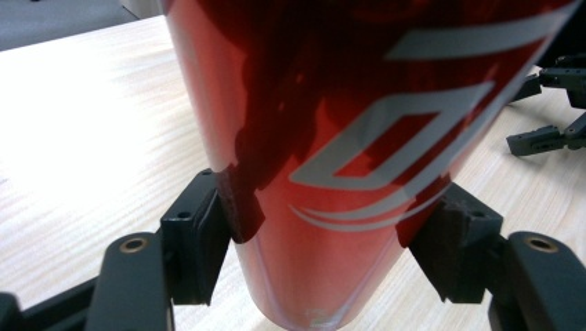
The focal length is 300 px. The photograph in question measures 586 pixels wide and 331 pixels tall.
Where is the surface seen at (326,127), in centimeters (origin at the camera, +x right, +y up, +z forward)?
(0.5, 0.6, 4.3)

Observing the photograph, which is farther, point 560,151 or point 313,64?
point 560,151

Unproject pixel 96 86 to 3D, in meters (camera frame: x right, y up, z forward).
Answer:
(-0.206, 0.083, 0.311)

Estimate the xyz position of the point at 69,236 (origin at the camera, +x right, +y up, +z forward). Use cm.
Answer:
(-15.3, -4.8, 20.4)

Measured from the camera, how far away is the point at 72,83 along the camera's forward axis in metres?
0.310

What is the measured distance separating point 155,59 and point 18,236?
0.233m

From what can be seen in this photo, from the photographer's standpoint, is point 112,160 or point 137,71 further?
point 137,71

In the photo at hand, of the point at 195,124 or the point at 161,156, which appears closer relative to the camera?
the point at 161,156

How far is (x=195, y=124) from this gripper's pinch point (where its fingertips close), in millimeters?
208

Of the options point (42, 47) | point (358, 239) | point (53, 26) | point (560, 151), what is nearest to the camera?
point (358, 239)

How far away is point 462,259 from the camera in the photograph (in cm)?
7.0

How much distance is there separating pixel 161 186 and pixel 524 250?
0.765 feet

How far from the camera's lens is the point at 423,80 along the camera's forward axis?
3.8cm

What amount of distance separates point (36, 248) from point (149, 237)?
19.2cm

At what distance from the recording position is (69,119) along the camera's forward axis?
275 mm

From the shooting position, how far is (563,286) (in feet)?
0.171

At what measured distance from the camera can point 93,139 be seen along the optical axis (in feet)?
0.859

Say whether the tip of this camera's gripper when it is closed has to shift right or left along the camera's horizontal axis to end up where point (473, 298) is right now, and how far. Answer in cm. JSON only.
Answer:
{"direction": "right", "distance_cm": 3.4}

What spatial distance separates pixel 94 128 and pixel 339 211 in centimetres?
28.9

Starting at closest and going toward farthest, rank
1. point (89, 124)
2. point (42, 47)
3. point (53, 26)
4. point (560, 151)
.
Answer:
point (89, 124), point (560, 151), point (42, 47), point (53, 26)

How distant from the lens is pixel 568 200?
10.85 inches

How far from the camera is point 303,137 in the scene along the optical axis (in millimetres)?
45

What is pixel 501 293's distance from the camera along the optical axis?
0.213 feet

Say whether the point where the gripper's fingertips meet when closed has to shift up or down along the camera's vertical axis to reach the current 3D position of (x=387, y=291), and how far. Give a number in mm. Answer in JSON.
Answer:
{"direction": "down", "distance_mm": 78}

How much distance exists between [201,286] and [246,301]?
130 mm

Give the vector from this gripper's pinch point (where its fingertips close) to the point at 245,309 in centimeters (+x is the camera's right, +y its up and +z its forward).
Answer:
(-3.9, -8.2, 7.2)

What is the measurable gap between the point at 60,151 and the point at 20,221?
0.222 ft
